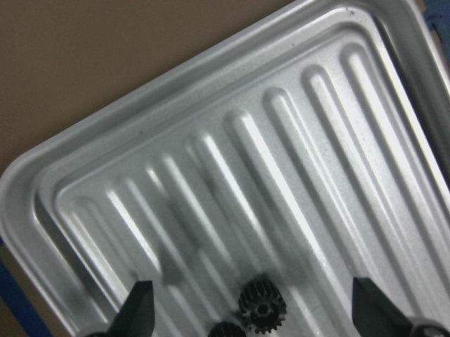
You point straight at the ribbed metal tray at (140, 106) after moving 4.9 centimeters left and 8.7 centimeters up.
Distance from the claw tips to the small dark bearing gear at (262, 307) is estimated at 1.1 centimeters.
The distance between the camera and the ribbed metal tray at (140, 106) comes out to 14.3 centimeters.
